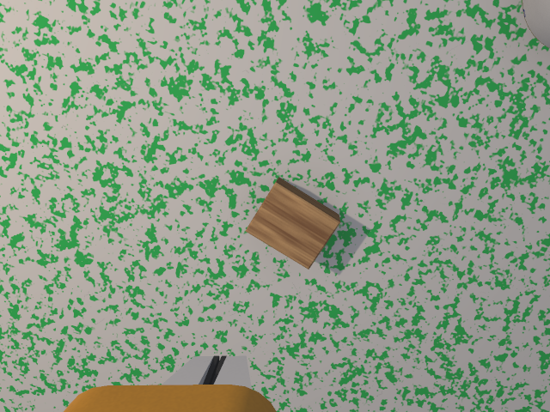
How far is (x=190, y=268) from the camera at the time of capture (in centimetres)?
35.1

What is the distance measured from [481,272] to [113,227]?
285mm

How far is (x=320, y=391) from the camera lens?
0.364 metres

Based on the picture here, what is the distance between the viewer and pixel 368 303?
343 millimetres

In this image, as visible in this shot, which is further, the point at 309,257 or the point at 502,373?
the point at 502,373

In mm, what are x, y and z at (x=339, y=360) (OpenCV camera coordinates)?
(52, 125, 356)

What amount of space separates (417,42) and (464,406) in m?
0.290

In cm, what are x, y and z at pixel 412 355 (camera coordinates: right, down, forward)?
(11.0, 12.1, 34.9)

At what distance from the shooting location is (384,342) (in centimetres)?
34.9

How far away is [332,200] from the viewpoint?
328mm

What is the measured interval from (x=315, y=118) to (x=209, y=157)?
0.083 meters

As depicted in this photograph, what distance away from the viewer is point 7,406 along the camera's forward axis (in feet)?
1.294

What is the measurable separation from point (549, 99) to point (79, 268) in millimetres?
371

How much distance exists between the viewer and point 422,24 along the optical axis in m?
0.295

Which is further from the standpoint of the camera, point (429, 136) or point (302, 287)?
point (302, 287)

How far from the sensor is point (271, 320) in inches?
13.94

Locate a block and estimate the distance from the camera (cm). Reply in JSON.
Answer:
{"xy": [294, 223], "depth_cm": 30.8}
